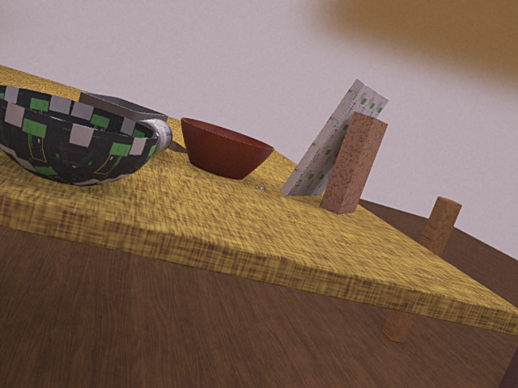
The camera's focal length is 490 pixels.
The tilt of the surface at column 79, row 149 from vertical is 13°.
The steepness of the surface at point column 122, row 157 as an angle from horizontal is 76°.
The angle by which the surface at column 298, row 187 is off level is 74°.
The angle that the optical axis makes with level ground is 10°.
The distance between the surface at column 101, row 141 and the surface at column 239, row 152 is 357 millimetres.
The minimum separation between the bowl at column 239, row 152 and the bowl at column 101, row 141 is 197 millimetres.
